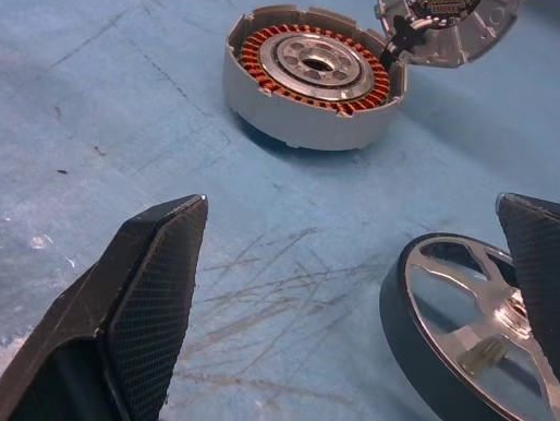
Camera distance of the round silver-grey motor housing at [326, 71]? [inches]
8.8 in
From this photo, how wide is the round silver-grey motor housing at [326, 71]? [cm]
9.4 cm
